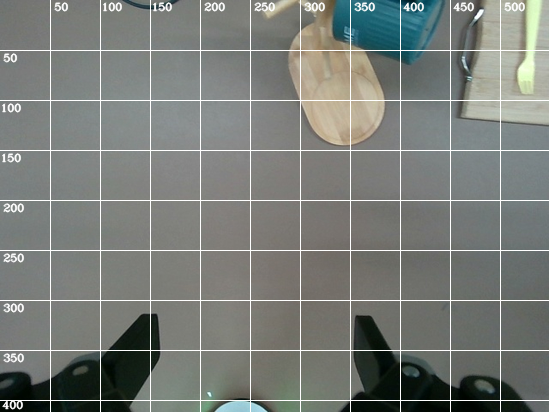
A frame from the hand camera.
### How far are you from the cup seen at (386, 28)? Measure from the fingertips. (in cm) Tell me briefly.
Measured at the fingertips, my distance to the cup seen at (386, 28) is 34.4 centimeters.

